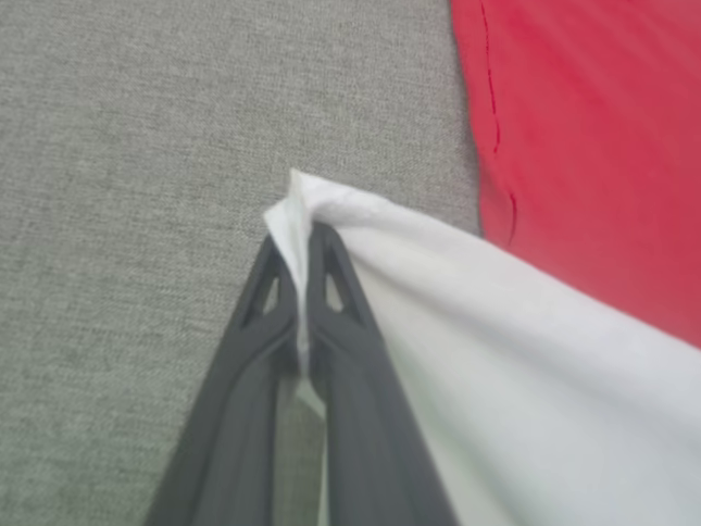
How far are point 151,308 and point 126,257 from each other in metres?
0.016

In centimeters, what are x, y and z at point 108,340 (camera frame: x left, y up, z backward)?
(5.9, -1.9, -13.1)

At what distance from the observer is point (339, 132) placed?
0.175m

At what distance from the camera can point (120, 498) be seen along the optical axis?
118 millimetres

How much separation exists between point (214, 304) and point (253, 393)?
0.073m

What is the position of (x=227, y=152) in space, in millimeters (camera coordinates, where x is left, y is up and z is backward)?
(38, 34, -162)

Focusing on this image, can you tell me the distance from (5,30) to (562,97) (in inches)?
8.09

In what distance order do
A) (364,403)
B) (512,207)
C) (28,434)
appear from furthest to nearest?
(512,207), (28,434), (364,403)

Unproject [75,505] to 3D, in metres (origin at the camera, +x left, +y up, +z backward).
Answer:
(0.058, -0.052, -0.116)

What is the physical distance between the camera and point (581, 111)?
202 mm

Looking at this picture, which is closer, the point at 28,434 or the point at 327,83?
the point at 28,434

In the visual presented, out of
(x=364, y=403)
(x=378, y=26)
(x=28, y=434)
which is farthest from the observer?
(x=378, y=26)

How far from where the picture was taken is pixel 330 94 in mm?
183

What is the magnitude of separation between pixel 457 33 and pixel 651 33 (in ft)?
0.338

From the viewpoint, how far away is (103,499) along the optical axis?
11.7 centimetres

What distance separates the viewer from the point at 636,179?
0.621 ft

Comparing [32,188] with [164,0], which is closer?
[32,188]

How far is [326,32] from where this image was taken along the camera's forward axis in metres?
0.200

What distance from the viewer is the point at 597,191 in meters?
0.183

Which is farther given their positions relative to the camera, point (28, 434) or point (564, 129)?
point (564, 129)

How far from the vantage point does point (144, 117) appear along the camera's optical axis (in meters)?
0.163

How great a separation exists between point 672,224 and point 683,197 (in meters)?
0.015

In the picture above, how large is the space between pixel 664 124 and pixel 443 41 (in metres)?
0.093
